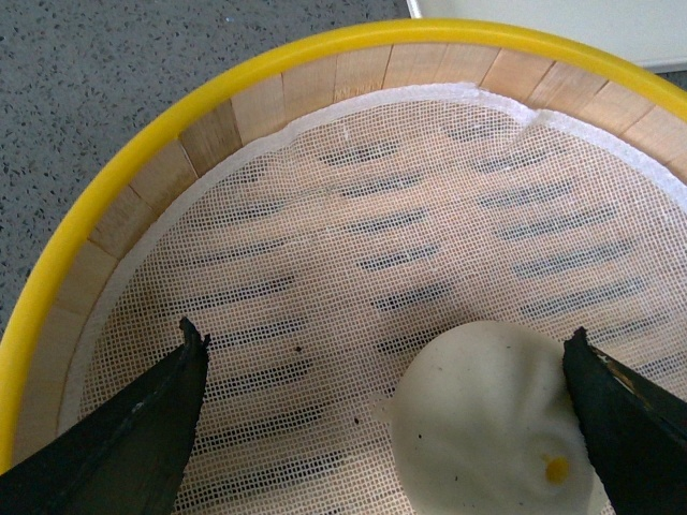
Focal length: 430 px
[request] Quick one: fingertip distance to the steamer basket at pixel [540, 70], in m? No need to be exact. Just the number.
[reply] 0.10
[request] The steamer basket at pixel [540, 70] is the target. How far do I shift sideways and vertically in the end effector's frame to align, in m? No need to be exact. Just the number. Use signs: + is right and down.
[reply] (0.05, -0.06)
